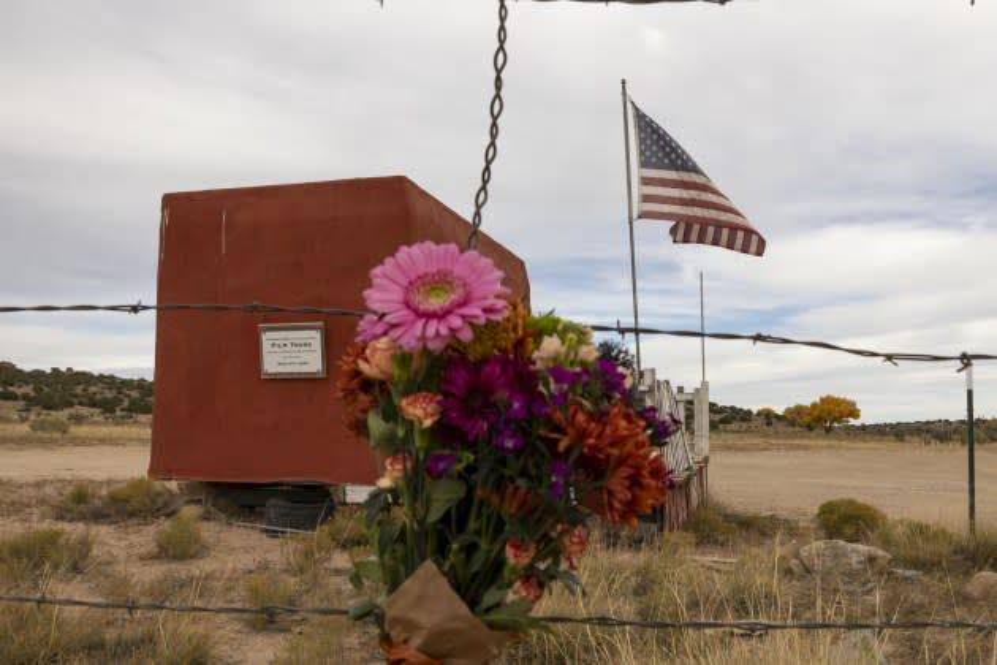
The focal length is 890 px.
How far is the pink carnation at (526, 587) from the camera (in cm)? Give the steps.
Opposite edges: (513, 589), (544, 589)
True size ≈ 5.6 cm
Size in the image = 544 - 513 = 31 px
Depth = focal length × true size / size in the image = 890 × 5.6 / 31 = 160.8 cm
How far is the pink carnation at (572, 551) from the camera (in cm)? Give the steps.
Opposite edges: (574, 527), (574, 570)
True size ≈ 7.8 cm
Size in the image = 570 - 527 = 43 px
Depth = focal length × true size / size in the image = 890 × 7.8 / 43 = 161.4 cm
